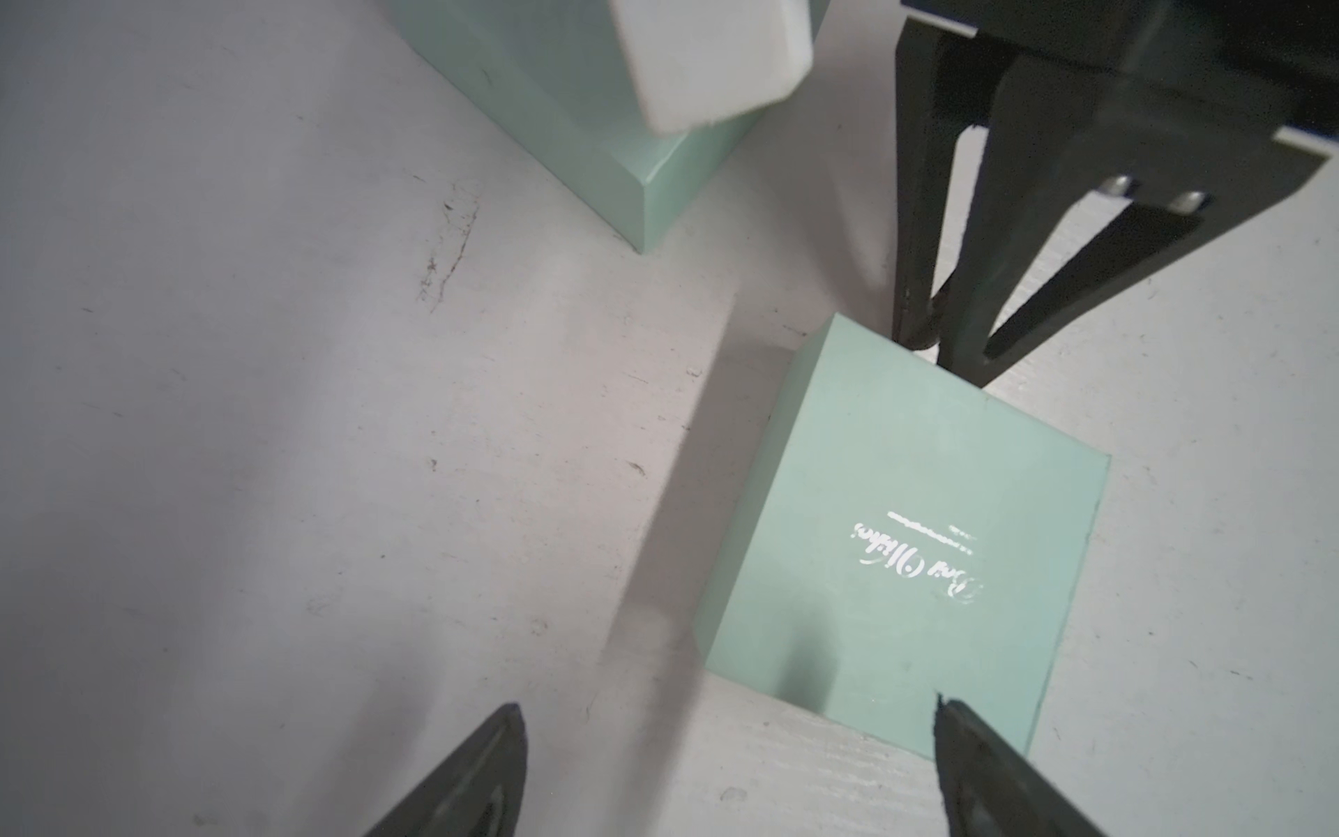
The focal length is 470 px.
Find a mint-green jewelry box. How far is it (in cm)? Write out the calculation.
Pixel: (895, 577)
Endpoints: (845, 724), (974, 386)
Apparent size = √((974 − 845)² + (724 − 386)²) = 362 px
Physical size ≈ 8.8 cm
Depth = focal length × physical size / apparent size = 470 × 8.8 / 362 = 11.4 cm
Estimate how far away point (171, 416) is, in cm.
12.5
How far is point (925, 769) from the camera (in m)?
0.155
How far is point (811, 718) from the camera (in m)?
0.149
